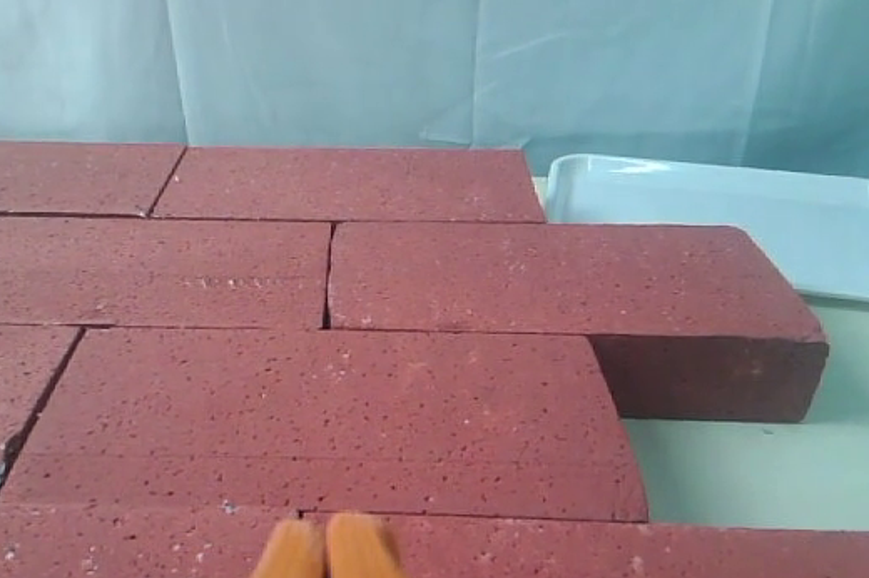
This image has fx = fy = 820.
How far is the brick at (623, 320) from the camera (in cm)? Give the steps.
True size ~ 23.1 cm
Edge pixels: (331, 313), (818, 326)
Size in the image = sqrt((818 - 331)**2 + (326 - 313)**2) = 487 px
Distance = focal length * true size / size in the image = 820 * 23.1 / 487 = 38.9 cm
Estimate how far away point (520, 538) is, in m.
0.286
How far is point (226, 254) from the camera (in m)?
0.459
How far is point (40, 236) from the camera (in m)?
0.479
